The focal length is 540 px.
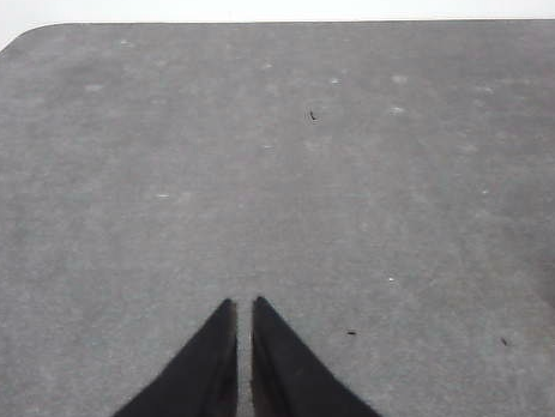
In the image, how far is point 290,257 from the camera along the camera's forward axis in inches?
12.76

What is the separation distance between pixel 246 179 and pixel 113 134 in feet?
0.44

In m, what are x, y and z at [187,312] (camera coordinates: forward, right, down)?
(0.285, -0.047, 0.054)

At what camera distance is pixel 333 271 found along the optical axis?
0.32 m

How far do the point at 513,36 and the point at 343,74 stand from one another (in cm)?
24.6

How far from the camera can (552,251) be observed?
33.5 centimetres

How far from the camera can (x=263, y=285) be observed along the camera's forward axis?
11.93 inches

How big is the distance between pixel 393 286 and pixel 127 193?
0.19 meters

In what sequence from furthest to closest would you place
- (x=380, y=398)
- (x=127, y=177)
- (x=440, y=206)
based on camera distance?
1. (x=127, y=177)
2. (x=440, y=206)
3. (x=380, y=398)

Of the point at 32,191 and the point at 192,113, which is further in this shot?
the point at 192,113

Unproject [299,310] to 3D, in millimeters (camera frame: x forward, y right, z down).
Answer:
(288, 11, 54)

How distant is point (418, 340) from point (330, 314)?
0.04m

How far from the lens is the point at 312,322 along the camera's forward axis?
282mm

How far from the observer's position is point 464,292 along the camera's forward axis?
303mm

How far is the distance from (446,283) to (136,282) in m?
0.17

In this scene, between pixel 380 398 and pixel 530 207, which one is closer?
pixel 380 398

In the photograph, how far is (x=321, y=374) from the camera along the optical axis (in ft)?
0.30

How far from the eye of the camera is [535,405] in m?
0.25

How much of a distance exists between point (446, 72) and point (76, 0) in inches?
18.14

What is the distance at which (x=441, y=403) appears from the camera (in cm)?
24.7

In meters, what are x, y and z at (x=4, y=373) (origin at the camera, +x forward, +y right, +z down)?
(0.252, -0.127, 0.077)

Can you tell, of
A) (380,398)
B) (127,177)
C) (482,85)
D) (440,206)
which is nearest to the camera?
(380,398)

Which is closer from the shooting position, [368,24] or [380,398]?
[380,398]
